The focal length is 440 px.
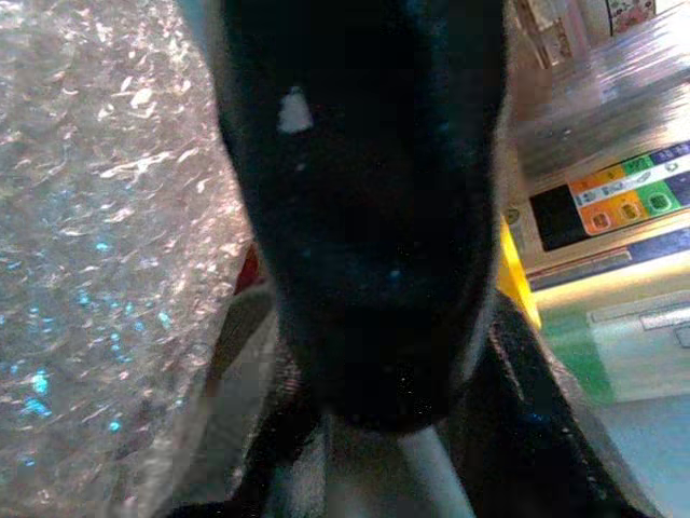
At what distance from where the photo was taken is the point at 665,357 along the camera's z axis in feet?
0.836

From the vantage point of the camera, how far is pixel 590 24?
0.352 m

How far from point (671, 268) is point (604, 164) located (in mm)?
109

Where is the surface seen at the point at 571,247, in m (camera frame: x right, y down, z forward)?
(0.178, -0.003, 0.333)

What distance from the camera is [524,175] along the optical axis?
1.242 ft

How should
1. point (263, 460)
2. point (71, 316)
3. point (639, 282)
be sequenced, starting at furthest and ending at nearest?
point (639, 282) > point (71, 316) > point (263, 460)

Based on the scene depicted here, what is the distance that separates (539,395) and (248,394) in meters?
0.041

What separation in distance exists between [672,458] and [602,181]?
0.240 meters

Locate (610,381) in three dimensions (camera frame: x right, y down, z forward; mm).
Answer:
(170, 81, 270)

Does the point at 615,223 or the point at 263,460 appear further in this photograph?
the point at 615,223

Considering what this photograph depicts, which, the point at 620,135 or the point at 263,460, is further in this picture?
the point at 620,135

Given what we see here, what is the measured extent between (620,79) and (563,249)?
0.139 m

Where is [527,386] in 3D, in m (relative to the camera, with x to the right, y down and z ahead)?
(0.026, 0.019, 0.060)

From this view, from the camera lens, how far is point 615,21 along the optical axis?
1.144 ft

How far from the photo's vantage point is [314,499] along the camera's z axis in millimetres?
68

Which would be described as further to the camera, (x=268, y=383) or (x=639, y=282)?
(x=639, y=282)

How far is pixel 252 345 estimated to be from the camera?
73 millimetres

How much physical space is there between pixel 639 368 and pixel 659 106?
0.197 metres

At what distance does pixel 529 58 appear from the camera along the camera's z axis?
36.7 centimetres

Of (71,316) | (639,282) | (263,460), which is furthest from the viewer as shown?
(639,282)

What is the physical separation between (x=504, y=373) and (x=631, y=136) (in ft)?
1.172

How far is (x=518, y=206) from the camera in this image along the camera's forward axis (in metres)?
0.391

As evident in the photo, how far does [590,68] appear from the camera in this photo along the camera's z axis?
35.1 centimetres
